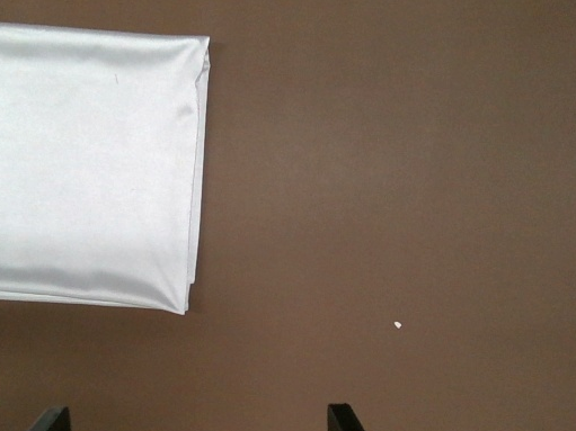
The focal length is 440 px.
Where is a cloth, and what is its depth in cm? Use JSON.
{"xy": [35, 153], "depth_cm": 56.0}
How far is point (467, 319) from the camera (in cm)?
59.3
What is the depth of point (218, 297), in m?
0.588
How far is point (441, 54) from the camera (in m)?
0.552
